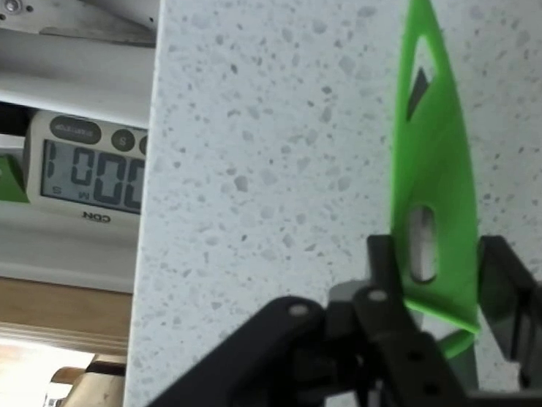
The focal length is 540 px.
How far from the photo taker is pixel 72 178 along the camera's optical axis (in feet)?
1.080

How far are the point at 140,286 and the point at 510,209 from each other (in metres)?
0.133

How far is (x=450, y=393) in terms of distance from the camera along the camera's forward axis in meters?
0.084

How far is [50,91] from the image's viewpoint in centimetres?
29.9

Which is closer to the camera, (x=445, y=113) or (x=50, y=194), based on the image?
(x=445, y=113)

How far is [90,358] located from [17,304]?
0.302 feet

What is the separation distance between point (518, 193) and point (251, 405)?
12.9cm

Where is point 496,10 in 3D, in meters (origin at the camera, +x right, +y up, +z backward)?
(0.070, 0.060, -0.162)

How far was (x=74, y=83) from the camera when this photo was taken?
1.038 feet

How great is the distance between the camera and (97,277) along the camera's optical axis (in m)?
0.317

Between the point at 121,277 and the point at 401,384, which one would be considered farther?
the point at 121,277

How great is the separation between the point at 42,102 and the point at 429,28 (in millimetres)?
214

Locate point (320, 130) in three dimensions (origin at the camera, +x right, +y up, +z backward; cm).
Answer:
(1.6, 2.4, -17.5)

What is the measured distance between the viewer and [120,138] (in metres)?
0.317

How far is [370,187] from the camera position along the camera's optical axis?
180 millimetres

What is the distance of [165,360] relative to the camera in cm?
20.2

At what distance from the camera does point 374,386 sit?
100mm

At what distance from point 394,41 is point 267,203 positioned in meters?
0.066

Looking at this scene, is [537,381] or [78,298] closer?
[537,381]

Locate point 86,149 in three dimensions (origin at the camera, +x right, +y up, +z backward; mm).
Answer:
(-104, 30, -323)

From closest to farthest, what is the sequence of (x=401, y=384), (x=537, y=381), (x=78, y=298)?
1. (x=401, y=384)
2. (x=537, y=381)
3. (x=78, y=298)

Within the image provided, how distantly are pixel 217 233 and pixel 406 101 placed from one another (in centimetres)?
7.9

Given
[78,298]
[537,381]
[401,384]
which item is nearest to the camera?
[401,384]
